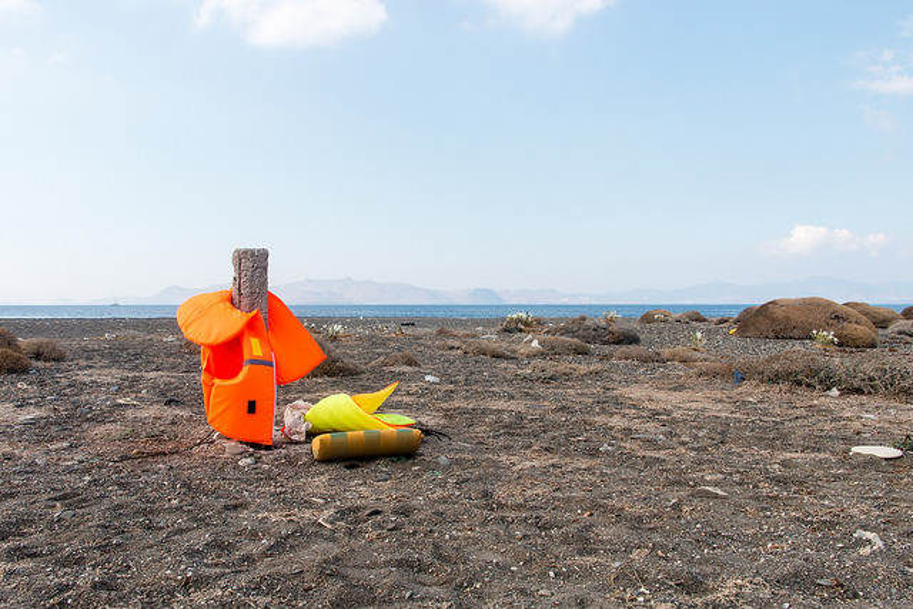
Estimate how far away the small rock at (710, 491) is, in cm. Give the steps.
Edges: (698, 487), (728, 495)
Physical span ≈ 20.2 cm
Span in pixels = sqrt((728 - 698)^2 + (495 - 487)^2) = 31 px
Focal length ≈ 600 px
Distance = focal length * physical span / span in pixels = 600 * 20.2 / 31 = 391.0 cm
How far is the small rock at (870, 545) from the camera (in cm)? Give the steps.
Edges: (853, 534), (884, 548)
Physical span ≈ 17.6 cm
Span in pixels = sqrt((884 - 853)^2 + (548 - 534)^2) = 34 px
Distance = focal length * physical span / span in pixels = 600 * 17.6 / 34 = 310.6 cm
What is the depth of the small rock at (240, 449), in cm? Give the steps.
Edges: (224, 450), (253, 450)
Physical span ≈ 23.2 cm
Span in pixels = 253 - 224 = 29 px
Distance = focal length * physical span / span in pixels = 600 * 23.2 / 29 = 480.0 cm
